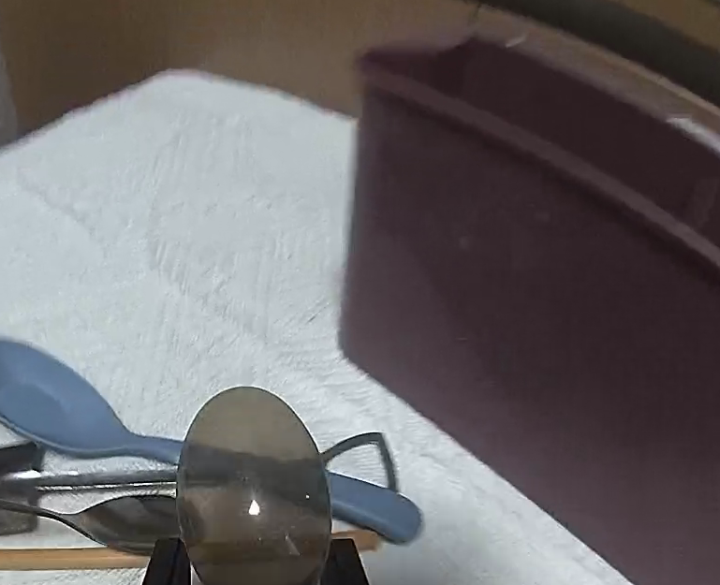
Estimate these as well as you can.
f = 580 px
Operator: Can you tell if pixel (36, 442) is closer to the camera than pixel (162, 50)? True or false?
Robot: True.
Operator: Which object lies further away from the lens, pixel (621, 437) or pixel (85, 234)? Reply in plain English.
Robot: Pixel (85, 234) is more distant.
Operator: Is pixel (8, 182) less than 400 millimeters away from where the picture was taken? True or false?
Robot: True.
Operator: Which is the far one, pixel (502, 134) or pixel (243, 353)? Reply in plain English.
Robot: Pixel (243, 353) is the more distant one.
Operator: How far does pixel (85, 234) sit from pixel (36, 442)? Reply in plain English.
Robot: My estimate is 120 millimeters.
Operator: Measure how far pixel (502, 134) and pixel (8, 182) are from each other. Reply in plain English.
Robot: Approximately 269 millimeters.
